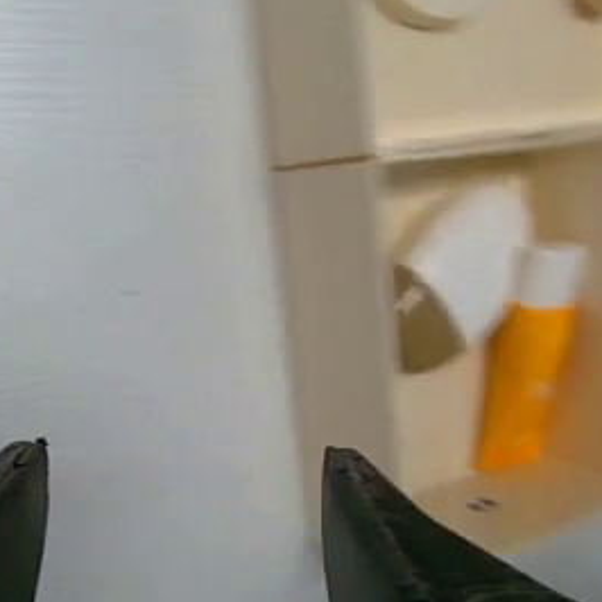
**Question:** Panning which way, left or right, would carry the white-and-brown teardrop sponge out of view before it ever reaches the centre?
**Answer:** left

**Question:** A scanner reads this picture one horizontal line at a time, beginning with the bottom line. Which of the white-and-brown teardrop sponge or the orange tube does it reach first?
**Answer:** the orange tube

